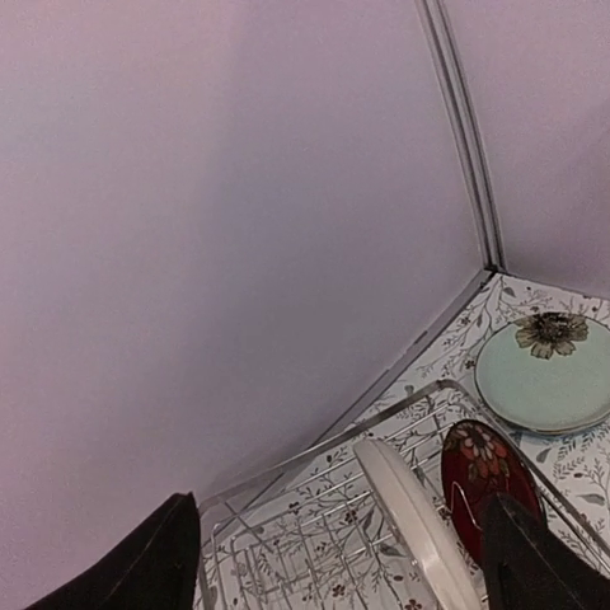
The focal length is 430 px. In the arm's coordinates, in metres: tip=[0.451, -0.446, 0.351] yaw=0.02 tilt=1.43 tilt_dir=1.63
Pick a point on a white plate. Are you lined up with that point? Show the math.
White plate: at (428, 540)
Spot straight below the gripper: below the picture
Offset right in the picture ≈ 0.001 m
Offset up in the picture ≈ 0.060 m
Picture right, in the arm's axes = (cos(yaw), sin(yaw)) = (cos(0.02), sin(0.02)) = (1.000, 0.020)
Picture up, in the arm's axes = (-sin(yaw), cos(yaw)) = (-0.020, 1.000)
Move = offset right × picture right + offset up × picture up = 0.001 × (1.000, 0.020) + 0.060 × (-0.020, 1.000) = (0.000, 0.060) m
New position = tip + move = (0.451, -0.446) + (0.000, 0.060) = (0.451, -0.386) m
Length of the move = √(0.000² + 0.060²) = 0.060 m
Lined up (within 0.02 m)? 0.060 ≥ 0.02, so no
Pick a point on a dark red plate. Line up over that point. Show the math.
Dark red plate: at (483, 467)
Spot straight below the gripper: below the picture
Offset right in the picture ≈ 0.048 m
Offset up in the picture ≈ 0.150 m
Picture right, in the arm's axes = (cos(yaw), sin(yaw)) = (cos(0.02), sin(0.02)) = (1.000, 0.020)
Picture up, in the arm's axes = (-sin(yaw), cos(yaw)) = (-0.020, 1.000)
Move = offset right × picture right + offset up × picture up = 0.048 × (1.000, 0.020) + 0.150 × (-0.020, 1.000) = (0.045, 0.151) m
New position = tip + move = (0.451, -0.446) + (0.045, 0.151) = (0.496, -0.295) m
Length of the move = √(0.045² + 0.151²) = 0.158 m
Lined up before moving (within 0.02 m)? 0.158 ≥ 0.02, so no
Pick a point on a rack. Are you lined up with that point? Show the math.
Rack: at (301, 539)
Spot straight below the gripper: below the picture
Offset right in the picture ≈ -0.164 m
Offset up in the picture ≈ 0.166 m
Picture right, in the arm's axes = (cos(yaw), sin(yaw)) = (cos(0.02), sin(0.02)) = (1.000, 0.020)
Picture up, in the arm's axes = (-sin(yaw), cos(yaw)) = (-0.020, 1.000)
Move = offset right × picture right + offset up × picture up = -0.164 × (1.000, 0.020) + 0.166 × (-0.020, 1.000) = (-0.167, 0.163) m
New position = tip + move = (0.451, -0.446) + (-0.167, 0.163) = (0.284, -0.283) m
Length of the move = √((-0.167)² + 0.163²) = 0.233 m
Lined up (within 0.02 m)? 0.233 ≥ 0.02, so no
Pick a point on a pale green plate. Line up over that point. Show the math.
Pale green plate: at (548, 393)
Spot straight below the gripper: below the picture
Offset right in the picture ≈ 0.152 m
Offset up in the picture ≈ 0.274 m
Picture right, in the arm's axes = (cos(yaw), sin(yaw)) = (cos(0.02), sin(0.02)) = (1.000, 0.020)
Picture up, in the arm's axes = (-sin(yaw), cos(yaw)) = (-0.020, 1.000)
Move = offset right × picture right + offset up × picture up = 0.152 × (1.000, 0.020) + 0.274 × (-0.020, 1.000) = (0.147, 0.277) m
New position = tip + move = (0.451, -0.446) + (0.147, 0.277) = (0.598, -0.169) m
Length of the move = √(0.147² + 0.277²) = 0.314 m
Lined up before moving (within 0.02 m)? 0.314 ≥ 0.02, so no
